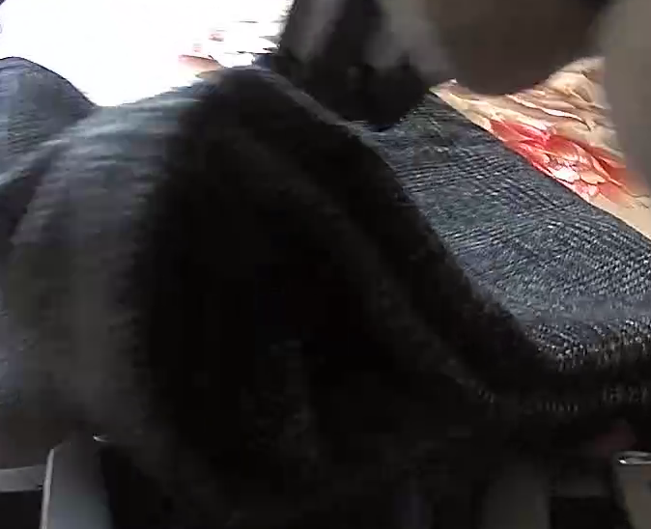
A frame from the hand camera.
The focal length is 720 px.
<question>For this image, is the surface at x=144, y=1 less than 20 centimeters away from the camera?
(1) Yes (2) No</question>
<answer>2</answer>
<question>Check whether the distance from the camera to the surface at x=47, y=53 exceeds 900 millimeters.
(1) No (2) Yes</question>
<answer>1</answer>
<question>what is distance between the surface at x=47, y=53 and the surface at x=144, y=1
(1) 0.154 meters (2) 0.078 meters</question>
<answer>1</answer>
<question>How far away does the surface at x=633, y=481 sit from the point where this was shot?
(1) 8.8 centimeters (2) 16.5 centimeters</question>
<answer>1</answer>
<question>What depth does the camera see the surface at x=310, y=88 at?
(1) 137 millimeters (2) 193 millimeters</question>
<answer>1</answer>
